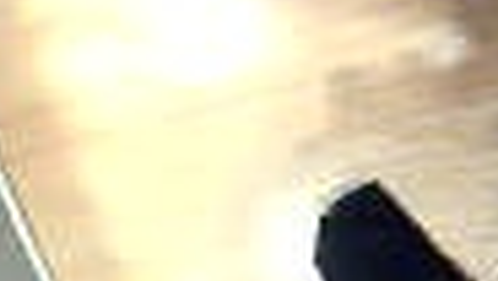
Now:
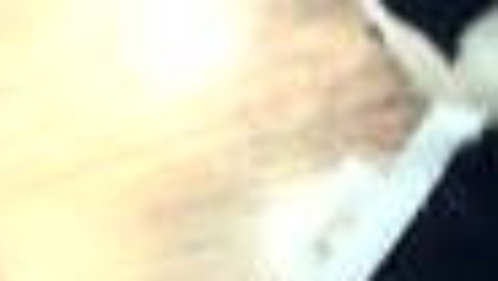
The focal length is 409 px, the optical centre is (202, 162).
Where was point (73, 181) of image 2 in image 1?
[205, 112]
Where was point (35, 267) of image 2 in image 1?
[135, 203]
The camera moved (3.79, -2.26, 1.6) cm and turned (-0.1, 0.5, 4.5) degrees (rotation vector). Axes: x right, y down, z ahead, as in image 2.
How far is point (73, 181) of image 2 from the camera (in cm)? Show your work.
Match in image 1: (205, 112)
Lens distortion: small
Corrected for the turn = (205, 112) rotated by (0.1, -0.5, -4.5) degrees = (197, 111)
Disparity in x = 197 - 73 = 124 px
Pixels from centre = 197 - 202 = -5 px
Depth = (focal length × move right - pixels from centre × move ahead) / disparity = (409 × 3.79 - (-5) × 1.6) / 124 = (1550.11 - (-8)) / 124 = 1558.11 / 124 = 12.6 cm
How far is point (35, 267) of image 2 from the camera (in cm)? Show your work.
Match in image 1: (135, 203)
Lens distortion: too large to triangulate
Depth by eye ≈ 15.2 cm
